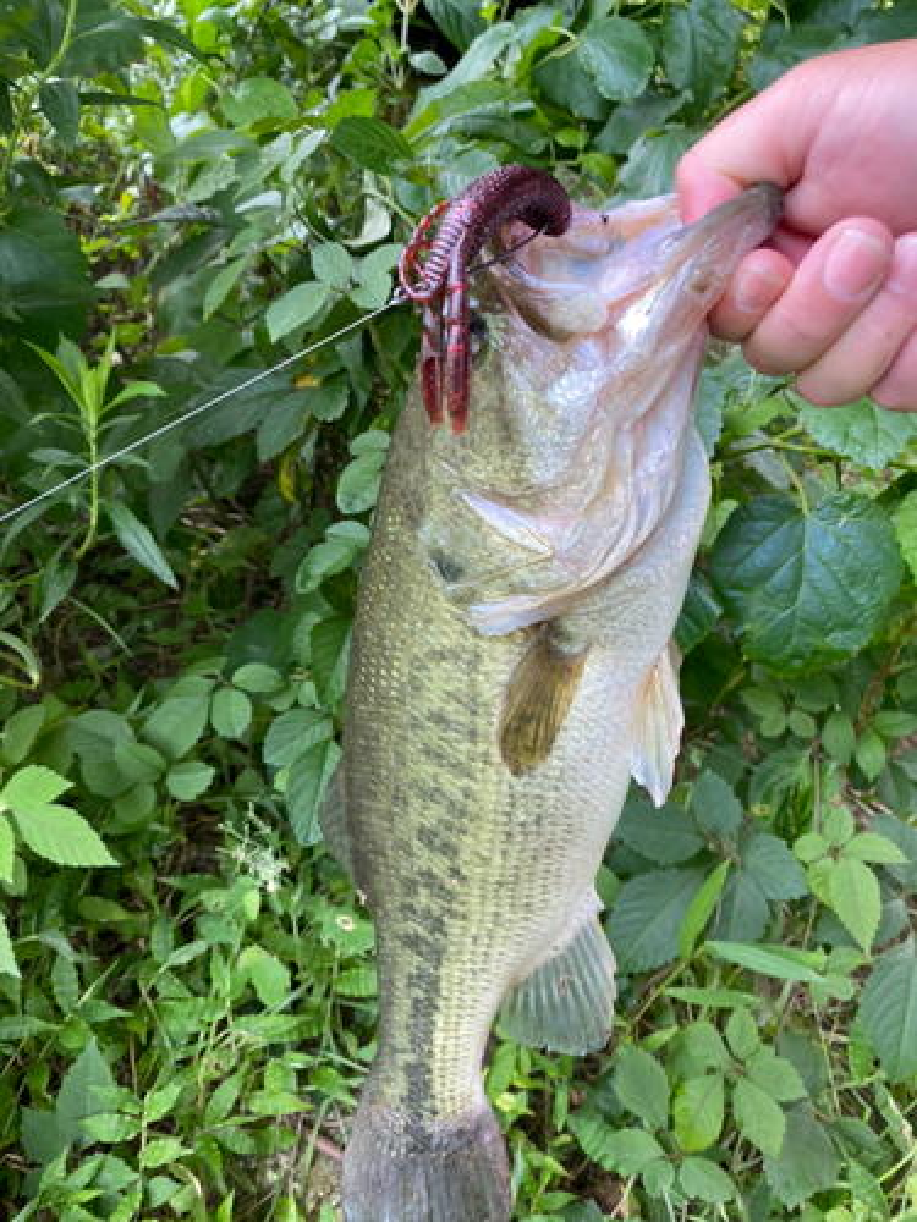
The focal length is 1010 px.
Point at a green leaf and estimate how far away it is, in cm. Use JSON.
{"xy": [805, 580], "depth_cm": 42.2}
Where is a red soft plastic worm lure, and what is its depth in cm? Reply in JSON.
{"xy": [453, 267], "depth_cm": 24.0}
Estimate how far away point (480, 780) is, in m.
0.379
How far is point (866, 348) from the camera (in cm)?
32.0
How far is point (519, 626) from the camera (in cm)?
35.0
